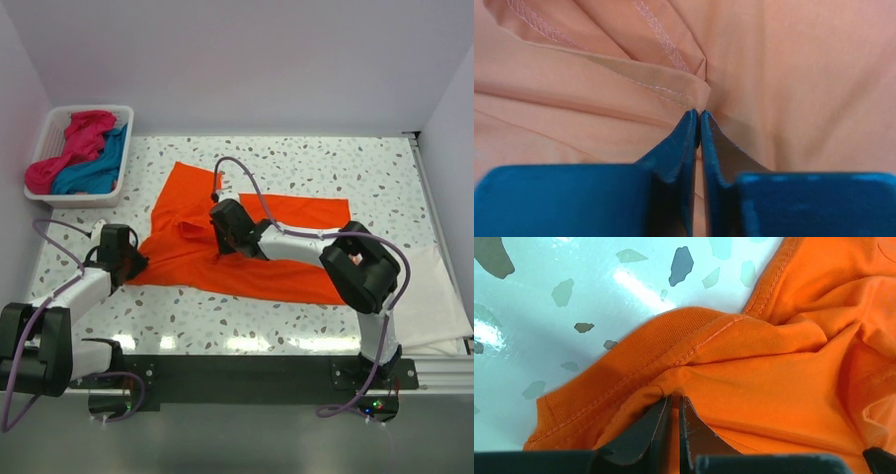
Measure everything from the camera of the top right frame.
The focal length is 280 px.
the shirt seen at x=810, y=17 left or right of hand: Right
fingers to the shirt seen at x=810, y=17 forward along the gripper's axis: 41 millimetres
